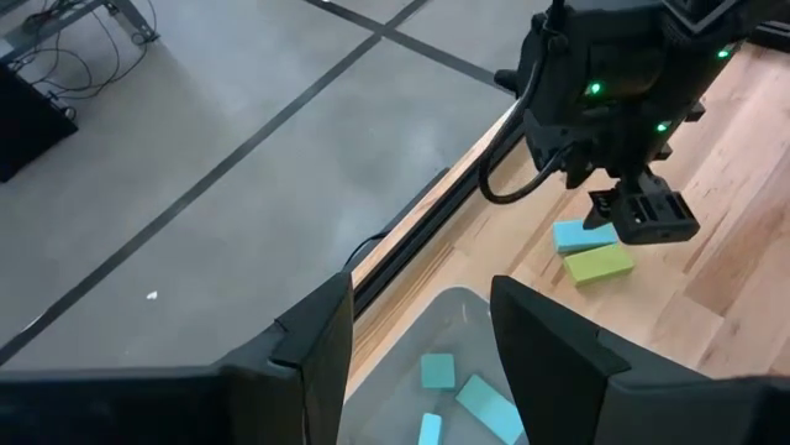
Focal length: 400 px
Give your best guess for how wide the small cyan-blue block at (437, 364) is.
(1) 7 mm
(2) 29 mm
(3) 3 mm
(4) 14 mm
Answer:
2
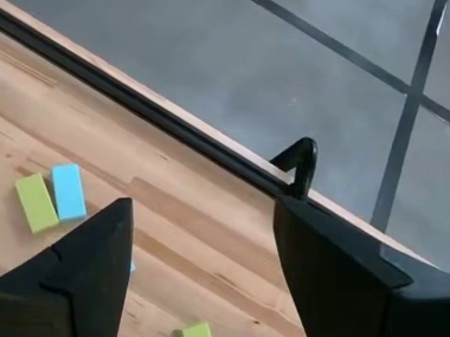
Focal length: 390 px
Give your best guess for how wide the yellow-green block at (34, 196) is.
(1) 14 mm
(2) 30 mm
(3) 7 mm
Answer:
2
